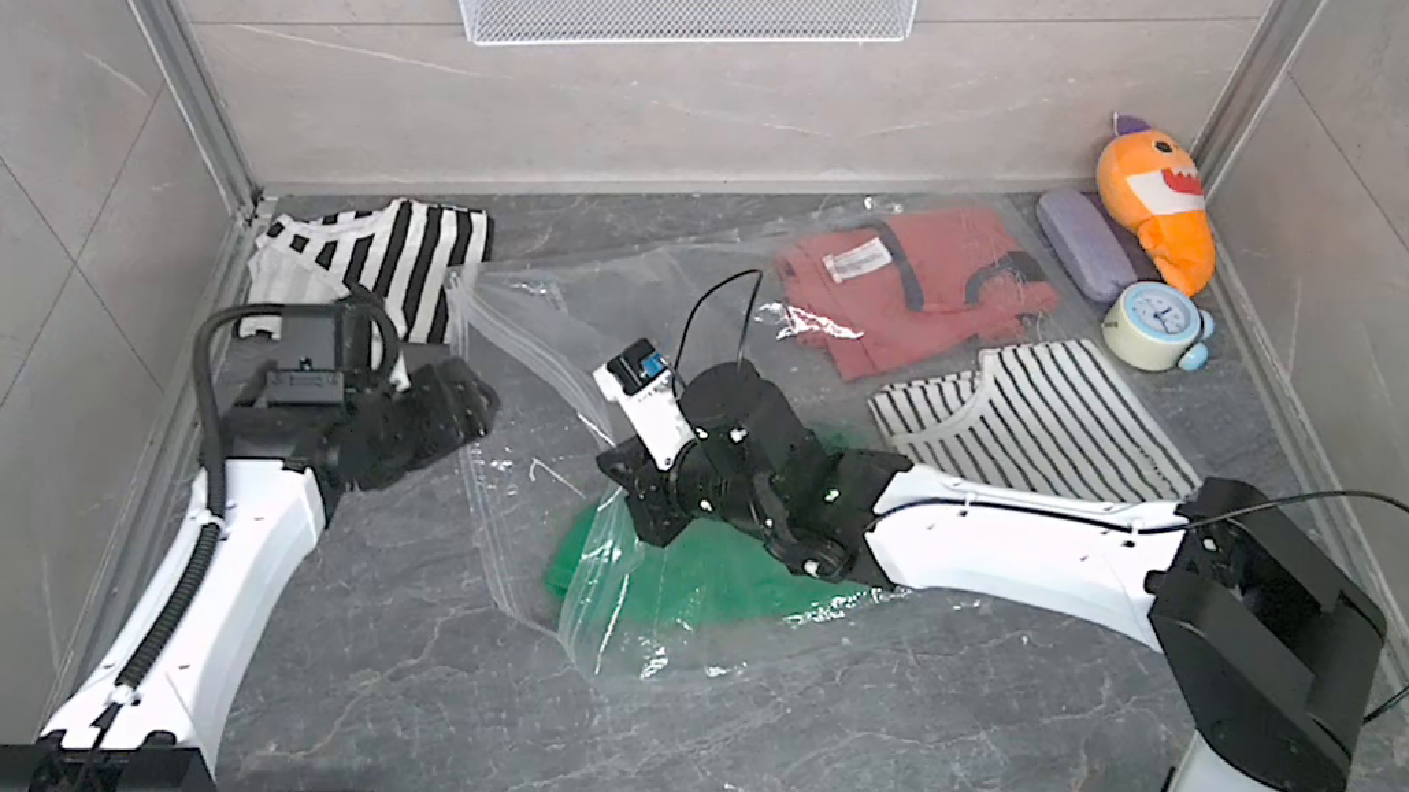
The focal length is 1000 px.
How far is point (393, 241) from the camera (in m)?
1.168
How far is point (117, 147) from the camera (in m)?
1.025
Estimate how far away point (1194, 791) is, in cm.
57.5
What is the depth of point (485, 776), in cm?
81.1
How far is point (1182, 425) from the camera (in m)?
1.016
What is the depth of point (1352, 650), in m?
0.484
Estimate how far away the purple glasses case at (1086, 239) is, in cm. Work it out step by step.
Edges: (1044, 189), (1127, 289)
True span: about 15.4 cm
Span in the image = sqrt((1127 - 1044)^2 + (289 - 189)^2) = 130 px
Distance from the camera = focal length * true span / span in the image = 1000 * 15.4 / 130 = 118.5 cm
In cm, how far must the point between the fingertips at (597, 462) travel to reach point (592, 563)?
8.4
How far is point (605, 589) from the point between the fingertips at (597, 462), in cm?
10.3
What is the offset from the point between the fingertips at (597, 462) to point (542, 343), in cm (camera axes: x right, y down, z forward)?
-5.3, -9.6, 5.5
